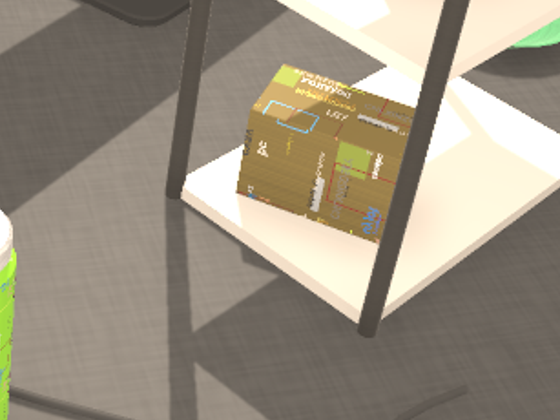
Operator: Okay, the surface at (367, 22) versus the surface at (404, 84): which one's closer to the camera?
Robot: Measured from the camera, the closer of the surface at (367, 22) and the surface at (404, 84) is the surface at (367, 22).
Operator: For the surface at (245, 73) and the surface at (219, 223), whose distance to the camera is larger?
Robot: Of the surface at (245, 73) and the surface at (219, 223), the one with the larger depth is the surface at (245, 73).
Operator: distance camera the surface at (489, 216)
Robot: From where the picture was taken, the surface at (489, 216) is about 99.4 cm away.
Operator: What depth does the camera see the box located at (325, 152) at?
Robot: The camera sees the box located at (325, 152) at a depth of 92.0 cm.
Operator: How far off is the surface at (185, 119) from whoever took this picture?
Robot: The distance between the camera and the surface at (185, 119) comes out to 92.5 cm.
Operator: What's the length of the vector from the surface at (219, 223) to the box located at (325, 152)?
Robot: From the surface at (219, 223) to the box located at (325, 152) it is 9.4 cm.
